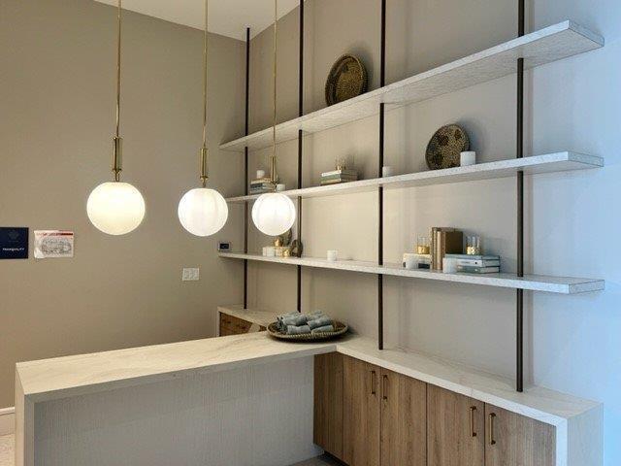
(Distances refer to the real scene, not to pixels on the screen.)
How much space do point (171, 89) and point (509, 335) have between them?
3430 mm

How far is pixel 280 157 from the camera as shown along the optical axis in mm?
4059

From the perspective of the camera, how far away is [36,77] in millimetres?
3529

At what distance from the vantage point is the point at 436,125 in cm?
266

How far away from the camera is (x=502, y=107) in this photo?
7.60ft

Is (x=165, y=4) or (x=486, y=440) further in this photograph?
(x=165, y=4)

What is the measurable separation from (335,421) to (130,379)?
1337 millimetres

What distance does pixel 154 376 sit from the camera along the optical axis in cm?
222

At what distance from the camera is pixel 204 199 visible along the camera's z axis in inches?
80.0

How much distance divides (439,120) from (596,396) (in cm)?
158

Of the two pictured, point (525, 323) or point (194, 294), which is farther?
point (194, 294)

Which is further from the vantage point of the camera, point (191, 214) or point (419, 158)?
point (419, 158)

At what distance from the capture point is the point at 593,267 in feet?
6.46

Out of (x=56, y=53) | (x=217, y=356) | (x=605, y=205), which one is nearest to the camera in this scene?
(x=605, y=205)

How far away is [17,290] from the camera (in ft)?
11.3

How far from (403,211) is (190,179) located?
7.19 ft

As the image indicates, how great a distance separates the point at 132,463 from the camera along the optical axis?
7.91 ft

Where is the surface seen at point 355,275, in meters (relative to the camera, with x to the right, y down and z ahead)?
(0.32, 0.29, 3.19)

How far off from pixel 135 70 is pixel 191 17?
27.3 inches

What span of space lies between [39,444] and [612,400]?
256 cm

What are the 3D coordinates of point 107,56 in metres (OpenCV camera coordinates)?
(-1.70, -1.47, 3.82)

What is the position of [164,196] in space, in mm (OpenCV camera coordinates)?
(-1305, -325, 4082)

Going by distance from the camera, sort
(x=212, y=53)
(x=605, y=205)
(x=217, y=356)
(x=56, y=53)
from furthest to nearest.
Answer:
1. (x=212, y=53)
2. (x=56, y=53)
3. (x=217, y=356)
4. (x=605, y=205)
